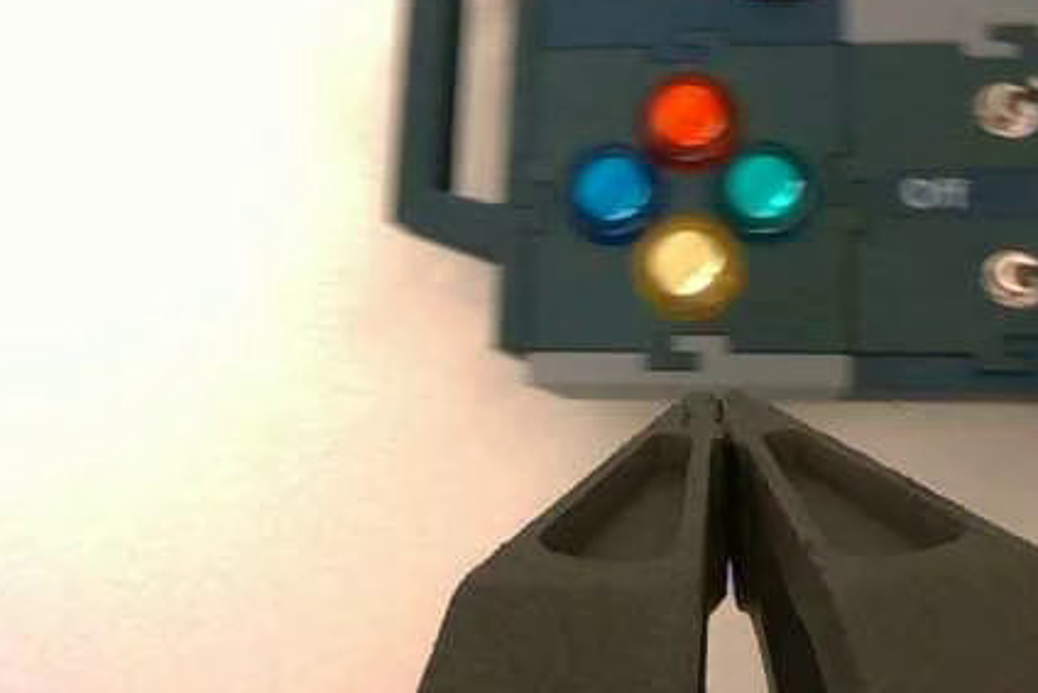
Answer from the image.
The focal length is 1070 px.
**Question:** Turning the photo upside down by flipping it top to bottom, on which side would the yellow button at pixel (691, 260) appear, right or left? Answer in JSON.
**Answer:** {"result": "right"}

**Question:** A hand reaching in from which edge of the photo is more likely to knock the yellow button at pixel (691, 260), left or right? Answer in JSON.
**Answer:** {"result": "right"}

